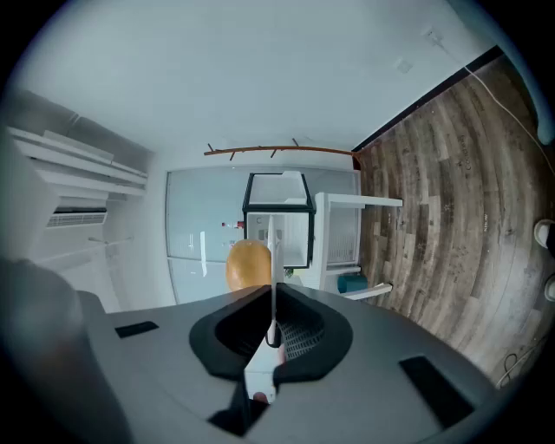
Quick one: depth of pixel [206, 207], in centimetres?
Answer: 131.5 cm
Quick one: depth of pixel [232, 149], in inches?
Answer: 42.2 in
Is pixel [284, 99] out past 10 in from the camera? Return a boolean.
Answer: true
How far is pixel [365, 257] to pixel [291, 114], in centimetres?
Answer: 154.9 cm
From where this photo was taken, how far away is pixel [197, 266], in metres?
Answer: 1.342 m
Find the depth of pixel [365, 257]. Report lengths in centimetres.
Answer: 124.5 cm
